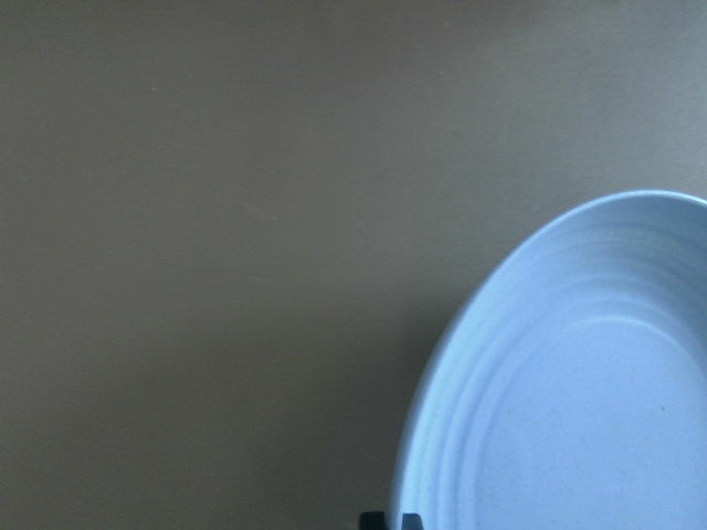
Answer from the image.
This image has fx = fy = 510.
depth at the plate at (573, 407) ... 20.2 cm
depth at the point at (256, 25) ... 20.9 cm
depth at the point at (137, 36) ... 19.9 cm
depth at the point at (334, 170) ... 21.0 cm
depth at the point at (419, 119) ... 21.9 cm
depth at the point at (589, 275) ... 20.2 cm
